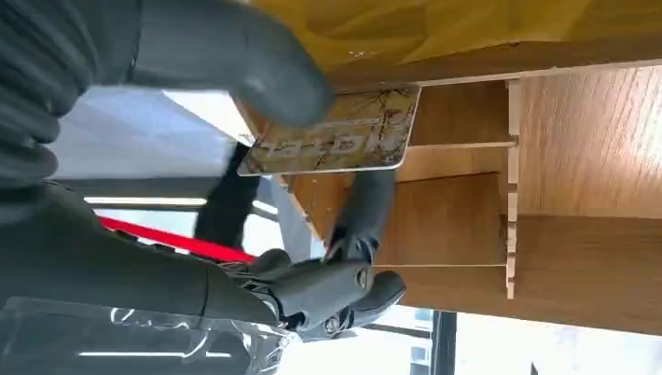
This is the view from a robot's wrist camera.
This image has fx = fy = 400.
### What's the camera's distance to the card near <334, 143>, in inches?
5 in.

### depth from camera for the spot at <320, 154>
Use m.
0.12 m.

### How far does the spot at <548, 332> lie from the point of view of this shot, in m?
0.73 m.

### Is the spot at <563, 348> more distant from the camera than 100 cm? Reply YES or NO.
NO.

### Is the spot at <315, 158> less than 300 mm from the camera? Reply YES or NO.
YES.

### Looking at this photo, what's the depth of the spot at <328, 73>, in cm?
14 cm.

